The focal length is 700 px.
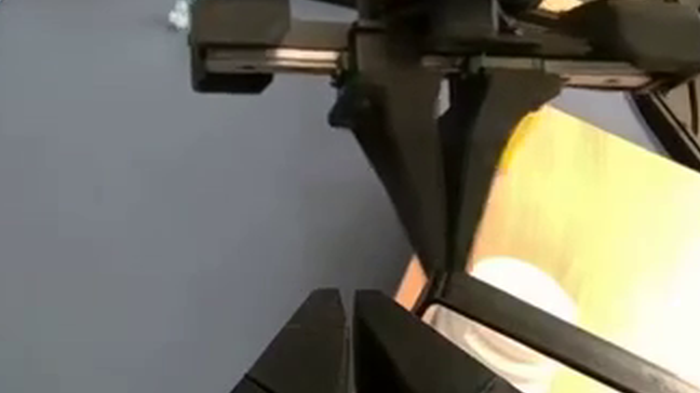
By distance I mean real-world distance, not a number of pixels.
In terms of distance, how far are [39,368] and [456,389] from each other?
26.5 centimetres

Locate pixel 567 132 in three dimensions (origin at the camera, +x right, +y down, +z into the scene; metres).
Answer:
(0.151, -0.044, 0.510)

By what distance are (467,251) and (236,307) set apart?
0.484ft

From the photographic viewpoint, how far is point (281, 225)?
405 millimetres

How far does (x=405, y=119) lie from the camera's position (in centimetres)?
23.6

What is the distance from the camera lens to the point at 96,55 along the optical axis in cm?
48.0

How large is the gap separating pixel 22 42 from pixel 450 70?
1.117ft

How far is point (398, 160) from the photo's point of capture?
240mm

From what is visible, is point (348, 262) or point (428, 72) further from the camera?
point (348, 262)

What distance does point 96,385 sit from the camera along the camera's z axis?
11.45 inches

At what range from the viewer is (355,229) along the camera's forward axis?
42.3 centimetres

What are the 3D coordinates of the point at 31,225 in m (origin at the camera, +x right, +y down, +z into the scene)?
(-0.164, 0.015, 0.345)

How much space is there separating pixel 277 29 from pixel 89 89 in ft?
0.87

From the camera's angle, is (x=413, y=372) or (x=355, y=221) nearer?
(x=413, y=372)

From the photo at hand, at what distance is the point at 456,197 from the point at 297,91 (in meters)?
0.30

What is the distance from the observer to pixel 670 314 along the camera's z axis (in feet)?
1.26

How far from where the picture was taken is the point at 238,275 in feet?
1.20

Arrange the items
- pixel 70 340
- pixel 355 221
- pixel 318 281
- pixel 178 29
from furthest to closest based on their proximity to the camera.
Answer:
pixel 178 29 → pixel 355 221 → pixel 318 281 → pixel 70 340

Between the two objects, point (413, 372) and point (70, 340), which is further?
point (70, 340)

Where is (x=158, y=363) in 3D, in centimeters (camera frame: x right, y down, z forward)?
(-8.7, 7.6, 30.9)

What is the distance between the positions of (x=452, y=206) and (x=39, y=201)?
9.10 inches

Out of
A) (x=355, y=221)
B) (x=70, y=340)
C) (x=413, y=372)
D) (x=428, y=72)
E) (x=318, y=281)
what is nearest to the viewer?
(x=413, y=372)

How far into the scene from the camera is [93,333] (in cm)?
31.0
